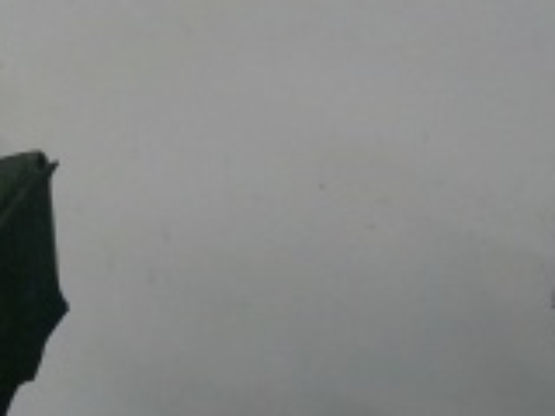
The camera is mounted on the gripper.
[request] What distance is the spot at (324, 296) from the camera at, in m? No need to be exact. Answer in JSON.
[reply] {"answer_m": 0.15}
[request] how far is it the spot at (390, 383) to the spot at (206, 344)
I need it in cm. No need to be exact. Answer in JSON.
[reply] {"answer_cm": 3}
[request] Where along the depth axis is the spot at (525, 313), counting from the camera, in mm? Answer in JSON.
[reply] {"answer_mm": 140}
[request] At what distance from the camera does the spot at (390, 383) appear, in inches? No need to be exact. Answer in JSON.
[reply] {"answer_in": 5}
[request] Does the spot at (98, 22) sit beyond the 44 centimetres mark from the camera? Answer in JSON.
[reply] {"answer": false}
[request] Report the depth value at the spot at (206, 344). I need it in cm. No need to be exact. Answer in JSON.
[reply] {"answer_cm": 14}
